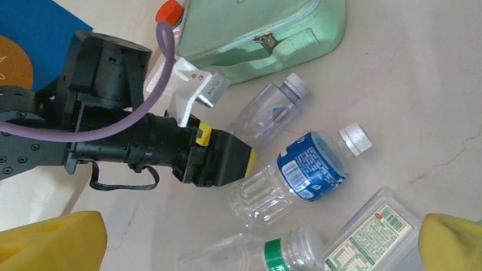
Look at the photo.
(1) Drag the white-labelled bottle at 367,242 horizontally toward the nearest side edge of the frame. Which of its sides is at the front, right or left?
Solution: Right
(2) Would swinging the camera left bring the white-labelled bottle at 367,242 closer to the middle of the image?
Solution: No
